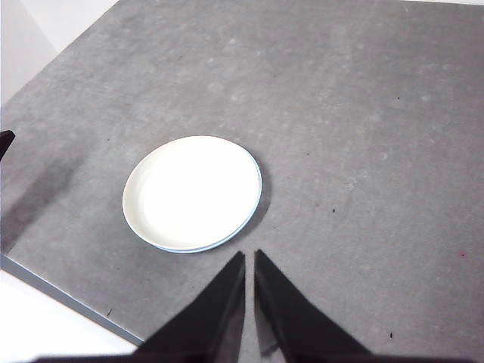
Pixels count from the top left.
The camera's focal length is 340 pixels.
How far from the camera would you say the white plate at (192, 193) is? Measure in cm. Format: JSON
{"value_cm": 51.9}
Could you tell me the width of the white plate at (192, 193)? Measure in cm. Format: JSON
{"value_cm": 21.2}
